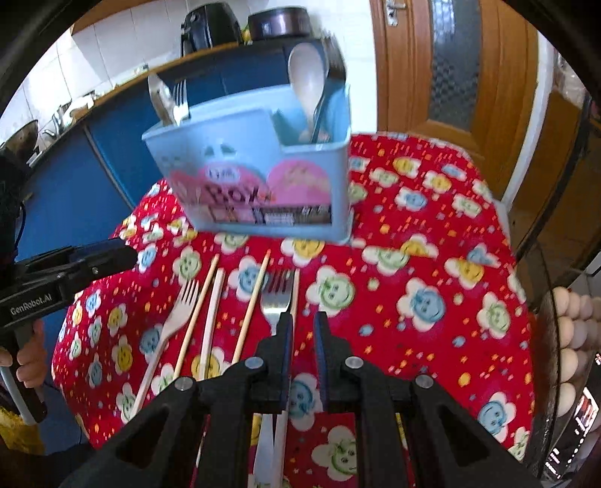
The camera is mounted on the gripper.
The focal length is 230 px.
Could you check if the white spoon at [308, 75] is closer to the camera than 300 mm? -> Yep
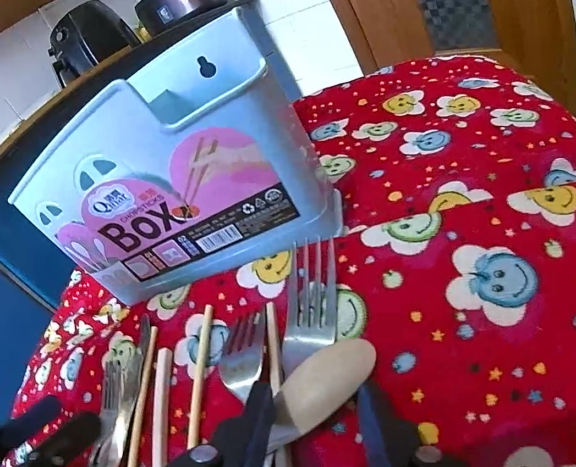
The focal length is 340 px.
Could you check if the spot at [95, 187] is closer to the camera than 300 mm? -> Yep
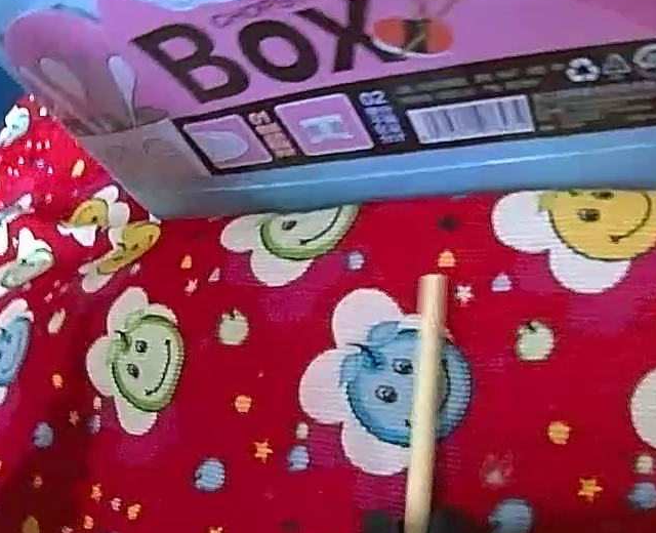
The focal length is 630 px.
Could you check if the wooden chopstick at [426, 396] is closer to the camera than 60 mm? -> Nope
